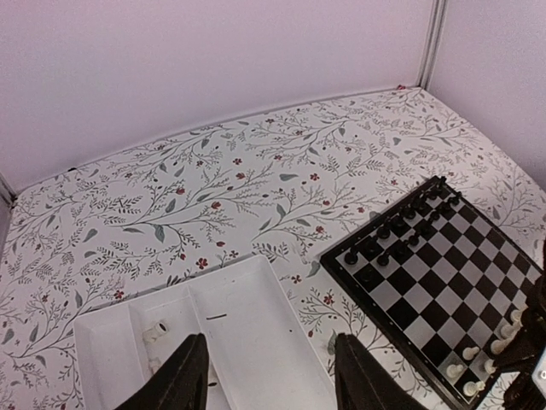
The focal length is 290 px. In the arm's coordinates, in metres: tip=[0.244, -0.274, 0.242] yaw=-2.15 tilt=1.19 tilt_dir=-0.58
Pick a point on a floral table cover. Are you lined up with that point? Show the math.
Floral table cover: pixel (277, 184)
Where the gripper would land if it went straight down: (270, 396)
Error right in the image ≈ 0.011 m
Error up in the image ≈ 0.321 m
Image right, in the arm's axes = (cos(yaw), sin(yaw)) = (cos(-2.15), sin(-2.15)) = (-0.547, -0.837)
Image up, in the arm's axes = (-sin(yaw), cos(yaw)) = (0.837, -0.547)
Move = error right × image right + error up × image up = 0.011 × (-0.547, -0.837) + 0.321 × (0.837, -0.547) = (0.263, -0.185) m
New position = tip + move = (0.244, -0.274) + (0.263, -0.185) = (0.507, -0.459) m
Distance to move = √(0.263² + (-0.185)²) = 0.322 m
Lined up (within 0.02 m)? 0.322 ≥ 0.02, so no
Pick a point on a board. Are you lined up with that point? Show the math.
Board: pixel (444, 295)
Where the gripper would land if it went straight down: (270, 396)
Error right in the image ≈ 0.225 m
Error up in the image ≈ 0.100 m
Image right, in the arm's axes = (cos(yaw), sin(yaw)) = (cos(-2.15), sin(-2.15)) = (-0.547, -0.837)
Image up, in the arm's axes = (-sin(yaw), cos(yaw)) = (0.837, -0.547)
Move = error right × image right + error up × image up = 0.225 × (-0.547, -0.837) + 0.100 × (0.837, -0.547) = (-0.039, -0.243) m
New position = tip + move = (0.244, -0.274) + (-0.039, -0.243) = (0.205, -0.517) m
Distance to move = √((-0.039)² + (-0.243)²) = 0.246 m
Lined up (within 0.02 m)? 0.246 ≥ 0.02, so no
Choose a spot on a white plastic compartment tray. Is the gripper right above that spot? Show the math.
White plastic compartment tray: pixel (268, 366)
Where the gripper would land if it went straight down: (270, 396)
Error right in the image ≈ -0.002 m
Error up in the image ≈ 0.034 m
Image right, in the arm's axes = (cos(yaw), sin(yaw)) = (cos(-2.15), sin(-2.15)) = (-0.547, -0.837)
Image up, in the arm's axes = (-sin(yaw), cos(yaw)) = (0.837, -0.547)
Move = error right × image right + error up × image up = -0.002 × (-0.547, -0.837) + 0.034 × (0.837, -0.547) = (0.030, -0.017) m
New position = tip + move = (0.244, -0.274) + (0.030, -0.017) = (0.274, -0.291) m
Distance to move = √(0.030² + (-0.017)²) = 0.034 m
Lined up (within 0.02 m)? 0.034 ≥ 0.02, so no
